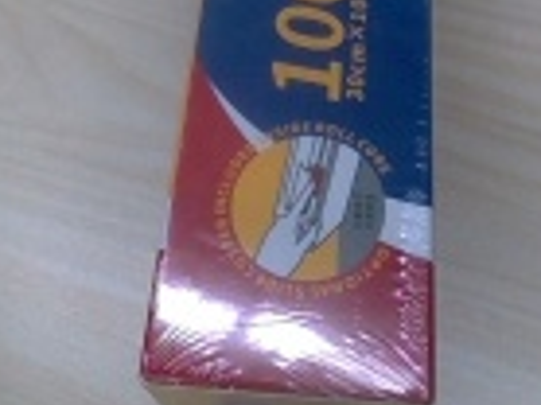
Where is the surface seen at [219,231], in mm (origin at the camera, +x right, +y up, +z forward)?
(-10, -5, 161)

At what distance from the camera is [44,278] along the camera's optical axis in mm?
214

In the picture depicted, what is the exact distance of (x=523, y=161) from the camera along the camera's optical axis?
0.223 m

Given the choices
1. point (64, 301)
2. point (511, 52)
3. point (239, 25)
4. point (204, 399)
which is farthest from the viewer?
point (511, 52)

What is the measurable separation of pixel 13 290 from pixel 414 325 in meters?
0.110

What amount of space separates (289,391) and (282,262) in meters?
0.024

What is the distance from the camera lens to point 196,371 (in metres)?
0.150

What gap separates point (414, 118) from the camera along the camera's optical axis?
0.556 feet

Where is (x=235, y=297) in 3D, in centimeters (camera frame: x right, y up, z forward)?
(-0.7, -1.7, 15.5)

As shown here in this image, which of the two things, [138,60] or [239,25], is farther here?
[138,60]

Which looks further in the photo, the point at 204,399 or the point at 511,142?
the point at 511,142

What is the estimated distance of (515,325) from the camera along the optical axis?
0.670ft

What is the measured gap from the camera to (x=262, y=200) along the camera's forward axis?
0.537 ft

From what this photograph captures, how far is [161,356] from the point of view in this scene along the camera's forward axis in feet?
0.495

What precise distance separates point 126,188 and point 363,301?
9.2 cm

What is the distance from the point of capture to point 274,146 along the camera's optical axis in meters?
0.168

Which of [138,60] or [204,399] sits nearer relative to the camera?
[204,399]

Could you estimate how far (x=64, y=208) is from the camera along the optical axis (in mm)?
223

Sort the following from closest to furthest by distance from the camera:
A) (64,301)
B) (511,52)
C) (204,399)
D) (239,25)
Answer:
(204,399) < (239,25) < (64,301) < (511,52)

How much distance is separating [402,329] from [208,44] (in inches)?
2.86

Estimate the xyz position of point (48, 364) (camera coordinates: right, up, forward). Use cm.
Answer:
(-5.4, -3.9, 20.5)

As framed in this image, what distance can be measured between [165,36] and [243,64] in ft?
0.247

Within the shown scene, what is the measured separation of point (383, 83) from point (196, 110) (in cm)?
3.9
